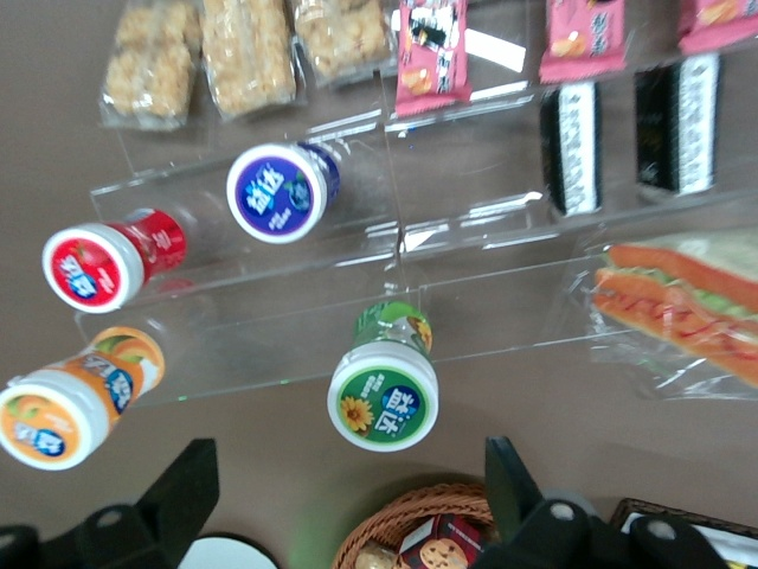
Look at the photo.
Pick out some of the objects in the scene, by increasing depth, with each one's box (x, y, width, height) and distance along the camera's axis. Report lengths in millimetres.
1. wrapped sandwich: [593, 228, 165, 158], 215 mm
2. orange gum bottle: [0, 326, 166, 145], 237 mm
3. black snack package: [635, 53, 86, 146], 251 mm
4. black snack package: [540, 82, 62, 135], 256 mm
5. pink snack package: [540, 0, 85, 83], 311 mm
6. pink snack package: [396, 0, 75, 116], 321 mm
7. brown wicker basket: [332, 484, 161, 85], 484 mm

